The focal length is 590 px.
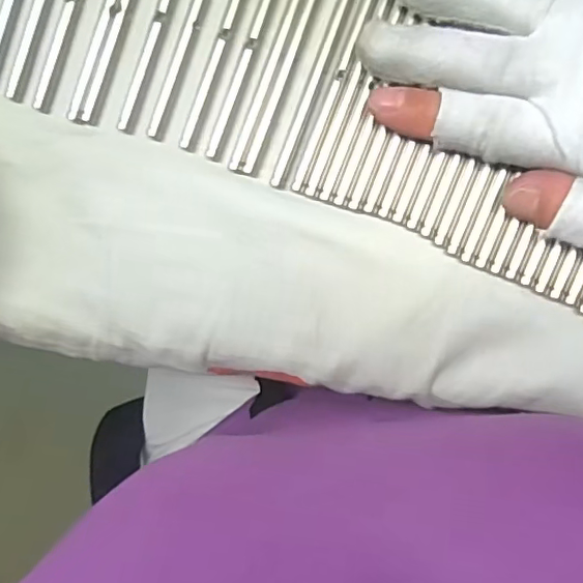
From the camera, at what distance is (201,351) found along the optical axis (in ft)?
0.817

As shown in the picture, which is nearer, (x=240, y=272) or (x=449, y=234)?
(x=449, y=234)

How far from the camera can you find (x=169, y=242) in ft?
0.811

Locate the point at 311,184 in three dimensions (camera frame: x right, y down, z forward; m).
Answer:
(0.008, -0.041, 0.232)

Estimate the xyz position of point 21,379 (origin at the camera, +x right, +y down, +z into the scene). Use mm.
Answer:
(-490, 161, 1125)

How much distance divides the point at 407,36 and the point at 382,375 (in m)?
0.125

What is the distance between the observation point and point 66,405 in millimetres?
1197

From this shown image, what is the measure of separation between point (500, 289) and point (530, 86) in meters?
0.073

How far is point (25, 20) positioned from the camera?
0.835ft

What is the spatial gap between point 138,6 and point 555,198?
0.179 metres

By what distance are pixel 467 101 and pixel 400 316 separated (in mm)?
81

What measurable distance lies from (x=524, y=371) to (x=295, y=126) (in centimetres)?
12.9

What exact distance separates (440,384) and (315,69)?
0.132 meters

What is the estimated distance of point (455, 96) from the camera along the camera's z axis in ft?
0.661

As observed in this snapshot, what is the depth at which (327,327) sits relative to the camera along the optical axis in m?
0.235

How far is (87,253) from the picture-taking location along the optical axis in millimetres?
255

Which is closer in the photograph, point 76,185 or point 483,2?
point 483,2

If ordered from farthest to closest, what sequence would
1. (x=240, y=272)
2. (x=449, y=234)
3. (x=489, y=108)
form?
(x=240, y=272)
(x=449, y=234)
(x=489, y=108)

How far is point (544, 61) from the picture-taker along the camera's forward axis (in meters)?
0.185

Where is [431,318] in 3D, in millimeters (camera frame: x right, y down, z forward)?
(54, 10, 225)

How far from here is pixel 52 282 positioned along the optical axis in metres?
0.259

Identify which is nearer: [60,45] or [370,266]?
[370,266]

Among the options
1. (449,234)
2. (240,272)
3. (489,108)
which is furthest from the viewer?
(240,272)
